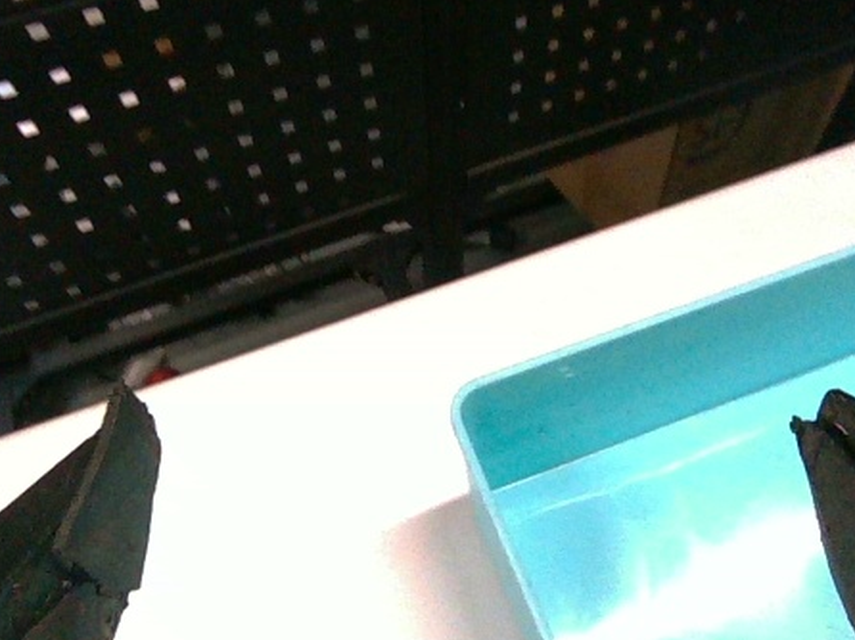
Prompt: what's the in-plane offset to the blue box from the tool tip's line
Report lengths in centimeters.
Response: right by 10.0 / down by 21.2

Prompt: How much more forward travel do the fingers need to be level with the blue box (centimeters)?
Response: 18.8

